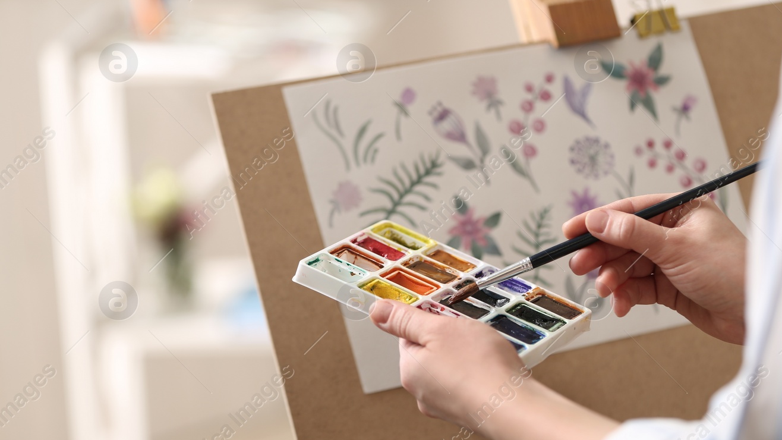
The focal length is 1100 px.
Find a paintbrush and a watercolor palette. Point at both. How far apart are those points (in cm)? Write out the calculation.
Paintbrush: at (592, 240), depth ~ 61.1 cm
Watercolor palette: at (437, 283), depth ~ 60.4 cm
Difference across the image ~ 8.9 cm
Depth difference = 61.1 - 60.4 = 0.7 cm
Total distance = sqrt(difference across the image**2 + depth difference**2) = sqrt(8.9**2 + 0.7**2) = 8.9 cm
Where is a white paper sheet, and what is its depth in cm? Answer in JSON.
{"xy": [523, 174], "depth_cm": 71.4}
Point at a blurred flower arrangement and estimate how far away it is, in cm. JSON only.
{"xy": [167, 226], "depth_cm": 162.7}
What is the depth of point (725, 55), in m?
0.76
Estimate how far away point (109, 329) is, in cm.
148.9
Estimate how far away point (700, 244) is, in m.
0.61
